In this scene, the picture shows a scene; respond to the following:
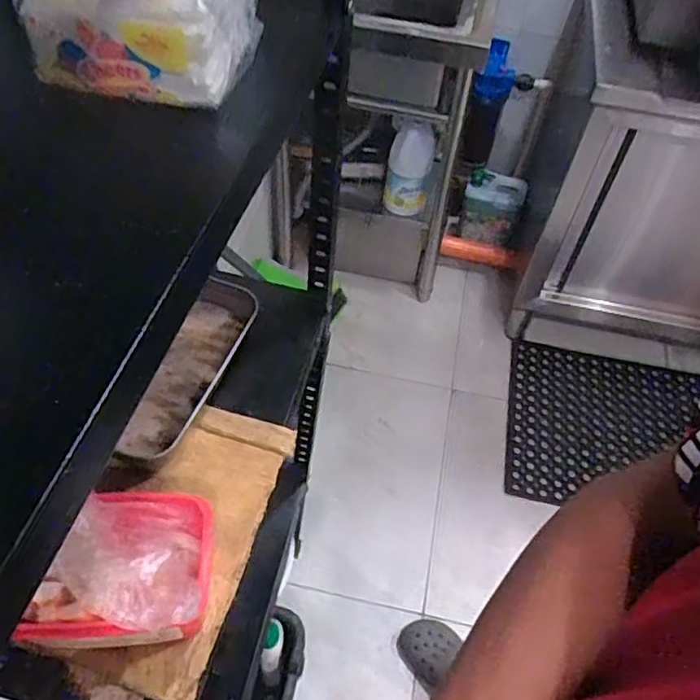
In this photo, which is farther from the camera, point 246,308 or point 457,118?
point 457,118

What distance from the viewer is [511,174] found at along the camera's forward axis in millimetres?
1838

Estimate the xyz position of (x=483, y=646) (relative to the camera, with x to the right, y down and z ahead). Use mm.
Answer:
(74, 164, 345)

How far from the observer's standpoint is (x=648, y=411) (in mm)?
1634

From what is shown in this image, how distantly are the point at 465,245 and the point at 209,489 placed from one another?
1.47 meters

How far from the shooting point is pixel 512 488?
149.3cm

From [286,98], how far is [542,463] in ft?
3.57

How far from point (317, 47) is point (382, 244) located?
59.4cm

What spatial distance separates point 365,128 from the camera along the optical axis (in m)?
1.57

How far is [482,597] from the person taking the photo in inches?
51.70

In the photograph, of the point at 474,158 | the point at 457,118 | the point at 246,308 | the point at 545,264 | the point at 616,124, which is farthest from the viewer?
the point at 474,158

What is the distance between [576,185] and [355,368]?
2.303 ft

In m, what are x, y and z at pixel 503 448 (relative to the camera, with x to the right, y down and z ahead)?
(0.385, 0.248, 1.570)

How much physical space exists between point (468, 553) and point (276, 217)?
103.6cm

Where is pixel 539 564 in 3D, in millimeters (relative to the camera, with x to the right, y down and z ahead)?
(110, 125, 364)

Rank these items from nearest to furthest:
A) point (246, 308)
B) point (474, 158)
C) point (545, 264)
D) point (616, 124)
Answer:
point (246, 308) → point (616, 124) → point (545, 264) → point (474, 158)

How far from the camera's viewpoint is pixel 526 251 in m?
1.93

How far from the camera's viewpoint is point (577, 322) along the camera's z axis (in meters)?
1.66

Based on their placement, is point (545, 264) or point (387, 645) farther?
point (545, 264)

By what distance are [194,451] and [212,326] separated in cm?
15.2

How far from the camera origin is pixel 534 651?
33.0 cm

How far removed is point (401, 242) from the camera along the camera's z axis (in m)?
1.77

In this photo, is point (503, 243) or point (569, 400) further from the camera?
point (503, 243)
